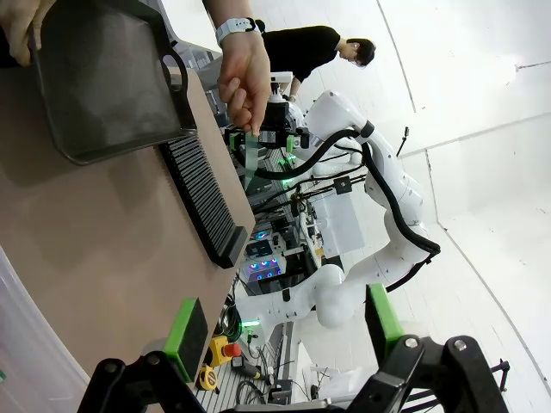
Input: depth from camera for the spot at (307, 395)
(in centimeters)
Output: 121.6
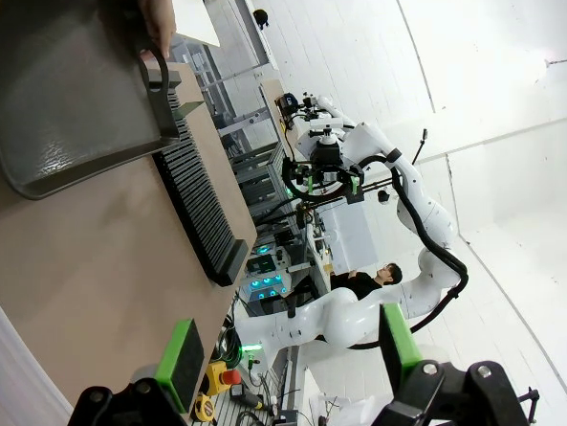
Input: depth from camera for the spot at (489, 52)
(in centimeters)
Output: 344.3
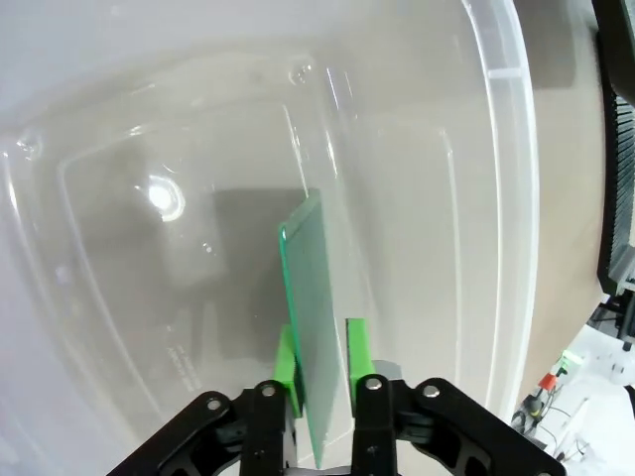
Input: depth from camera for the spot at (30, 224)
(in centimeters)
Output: 12.1
